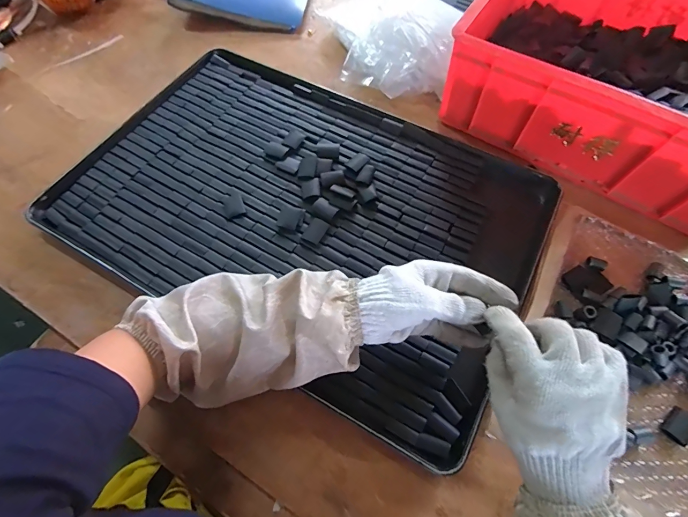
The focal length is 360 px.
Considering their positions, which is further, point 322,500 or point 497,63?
point 497,63

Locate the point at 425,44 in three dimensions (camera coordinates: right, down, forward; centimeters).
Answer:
(12.9, -33.8, 56.7)

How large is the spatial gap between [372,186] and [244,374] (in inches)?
11.21

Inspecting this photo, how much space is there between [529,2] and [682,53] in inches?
9.46

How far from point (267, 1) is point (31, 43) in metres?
0.437

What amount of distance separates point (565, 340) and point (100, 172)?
0.584m

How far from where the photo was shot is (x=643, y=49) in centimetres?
53.0

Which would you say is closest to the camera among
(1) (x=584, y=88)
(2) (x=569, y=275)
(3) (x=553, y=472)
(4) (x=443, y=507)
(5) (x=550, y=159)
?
(3) (x=553, y=472)

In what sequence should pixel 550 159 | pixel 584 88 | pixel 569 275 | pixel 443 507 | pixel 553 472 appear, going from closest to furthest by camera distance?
1. pixel 553 472
2. pixel 443 507
3. pixel 584 88
4. pixel 569 275
5. pixel 550 159

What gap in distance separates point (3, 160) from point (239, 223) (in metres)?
0.391

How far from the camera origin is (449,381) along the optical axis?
378 millimetres

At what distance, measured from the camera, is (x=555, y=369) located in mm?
258

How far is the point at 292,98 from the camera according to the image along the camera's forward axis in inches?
22.33

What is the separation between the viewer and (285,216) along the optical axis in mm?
465

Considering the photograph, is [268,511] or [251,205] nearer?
[268,511]

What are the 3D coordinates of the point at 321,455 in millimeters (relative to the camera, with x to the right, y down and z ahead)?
(-22, 198, 362)

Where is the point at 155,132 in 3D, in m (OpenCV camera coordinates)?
(-0.280, -0.187, 0.534)

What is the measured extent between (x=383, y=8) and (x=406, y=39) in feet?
0.229

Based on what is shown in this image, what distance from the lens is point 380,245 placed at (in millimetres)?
451

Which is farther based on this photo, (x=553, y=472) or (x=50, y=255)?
(x=50, y=255)

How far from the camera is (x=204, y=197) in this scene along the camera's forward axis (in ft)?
1.576

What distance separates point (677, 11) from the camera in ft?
1.684

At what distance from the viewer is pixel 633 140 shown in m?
0.424
